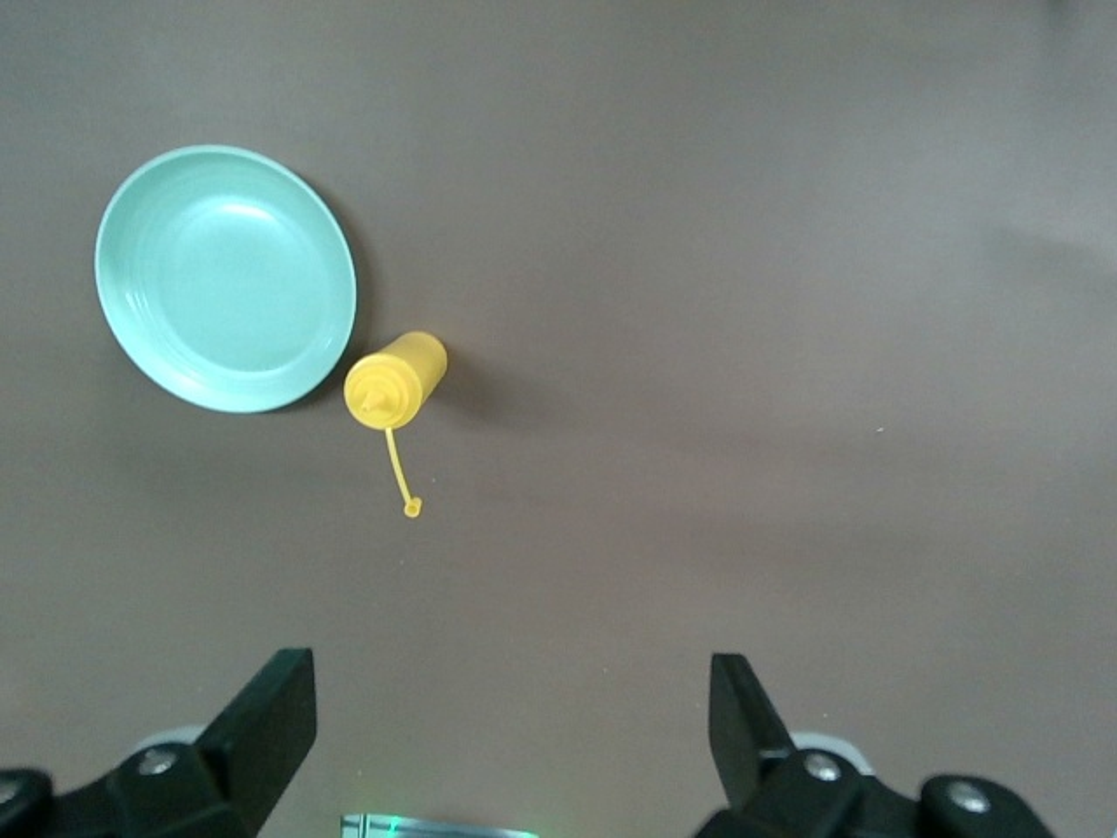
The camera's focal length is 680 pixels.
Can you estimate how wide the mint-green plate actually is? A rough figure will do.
About 203 mm, judging by the image.
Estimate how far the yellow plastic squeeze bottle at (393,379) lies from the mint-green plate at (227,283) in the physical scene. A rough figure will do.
Estimated: 226 mm.
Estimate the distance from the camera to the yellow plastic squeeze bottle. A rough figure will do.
The camera is 411 mm from the yellow plastic squeeze bottle.
